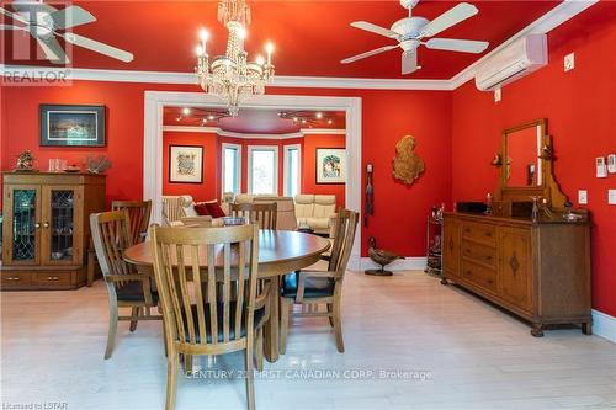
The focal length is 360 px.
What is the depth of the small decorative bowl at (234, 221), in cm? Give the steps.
Edge pixels: (223, 221), (246, 220)
True span ≈ 17.3 cm
Span in the image = √((246 − 223)² + (221 − 220)²) = 23 px
Distance from the camera = focal length × true span ÷ span in the image = 360 × 17.3 ÷ 23 = 270.8 cm
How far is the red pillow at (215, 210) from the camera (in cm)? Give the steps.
Edge pixels: (206, 204), (225, 215)
True span ≈ 36.8 cm
Span in the image = √((225 − 206)² + (215 − 204)²) = 22 px
Distance from the camera = focal length × true span ÷ span in the image = 360 × 36.8 ÷ 22 = 602.2 cm
